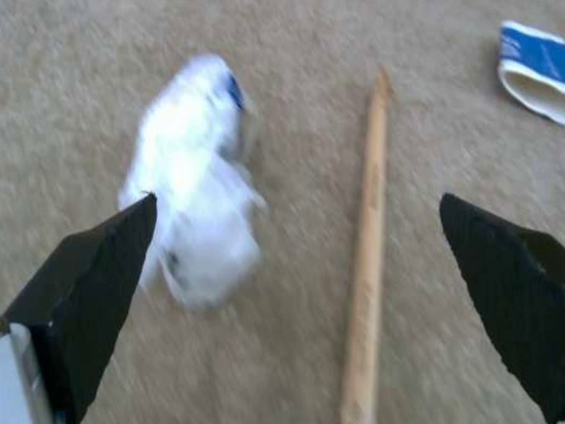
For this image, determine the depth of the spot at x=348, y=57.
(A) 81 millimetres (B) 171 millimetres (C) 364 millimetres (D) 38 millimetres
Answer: C
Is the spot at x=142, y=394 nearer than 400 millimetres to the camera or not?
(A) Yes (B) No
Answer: A
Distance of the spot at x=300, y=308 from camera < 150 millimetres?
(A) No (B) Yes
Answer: A
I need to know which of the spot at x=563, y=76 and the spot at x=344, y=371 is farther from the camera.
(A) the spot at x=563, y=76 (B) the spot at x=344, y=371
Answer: A
